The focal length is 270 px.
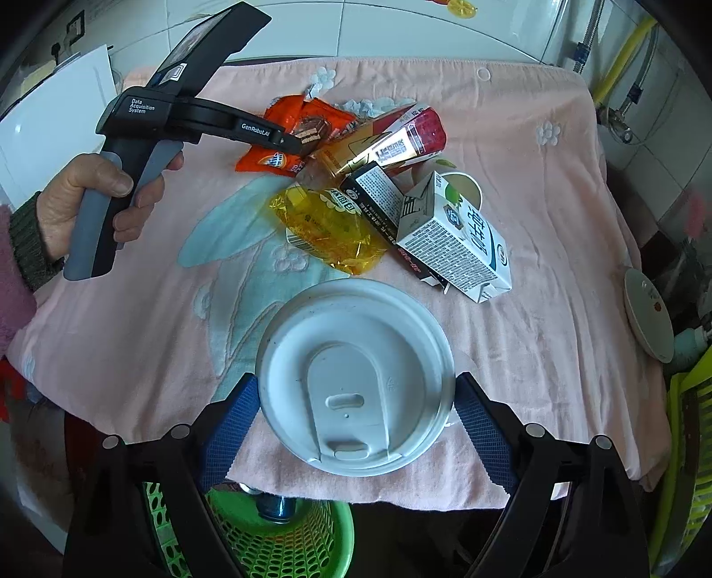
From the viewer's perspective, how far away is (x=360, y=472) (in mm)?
107

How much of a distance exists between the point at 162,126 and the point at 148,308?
6.46 inches

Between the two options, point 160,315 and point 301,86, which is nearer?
point 160,315

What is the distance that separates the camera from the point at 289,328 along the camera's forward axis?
0.11 m

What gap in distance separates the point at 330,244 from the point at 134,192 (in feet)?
0.52

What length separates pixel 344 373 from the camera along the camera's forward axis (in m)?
0.10

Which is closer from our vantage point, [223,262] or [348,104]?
[223,262]

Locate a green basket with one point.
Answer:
(276,534)

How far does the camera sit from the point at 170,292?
8.24 inches

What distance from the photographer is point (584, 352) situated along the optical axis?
0.23m

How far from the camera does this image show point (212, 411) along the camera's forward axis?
0.08 m

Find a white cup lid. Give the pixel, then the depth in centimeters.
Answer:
[356, 378], 10.5 centimeters

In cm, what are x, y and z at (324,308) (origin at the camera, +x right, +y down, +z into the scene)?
(-1.2, 0.2, 10.4)

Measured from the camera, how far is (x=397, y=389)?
0.10 meters

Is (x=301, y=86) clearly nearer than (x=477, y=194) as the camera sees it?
No

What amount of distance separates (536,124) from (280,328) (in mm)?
464

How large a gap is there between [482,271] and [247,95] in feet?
1.41

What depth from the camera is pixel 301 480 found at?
0.14 m

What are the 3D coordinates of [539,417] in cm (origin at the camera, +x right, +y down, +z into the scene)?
(16.7, 10.4, 19.1)
